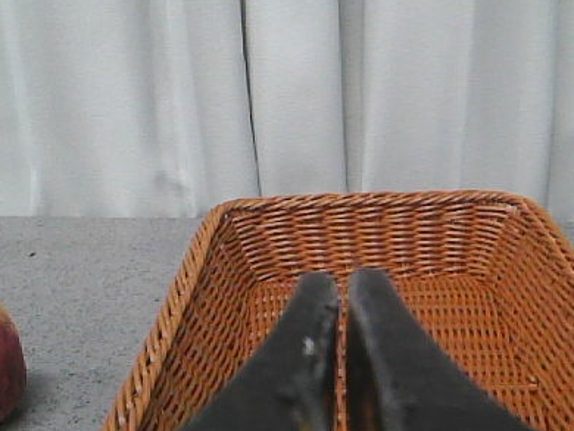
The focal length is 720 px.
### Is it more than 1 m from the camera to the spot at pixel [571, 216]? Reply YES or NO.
NO

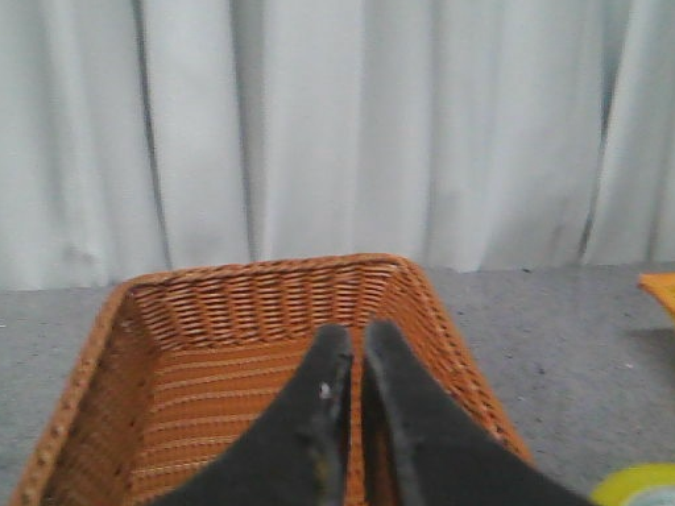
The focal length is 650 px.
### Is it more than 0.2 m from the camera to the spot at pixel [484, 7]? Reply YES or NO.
YES

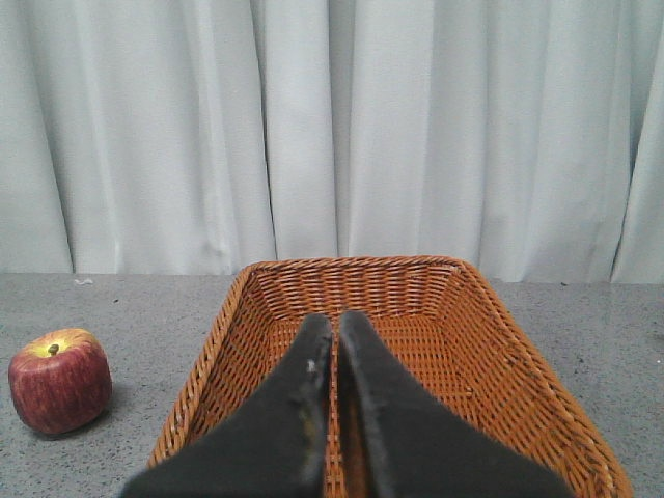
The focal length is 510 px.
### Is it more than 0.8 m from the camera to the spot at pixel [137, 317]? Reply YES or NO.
NO

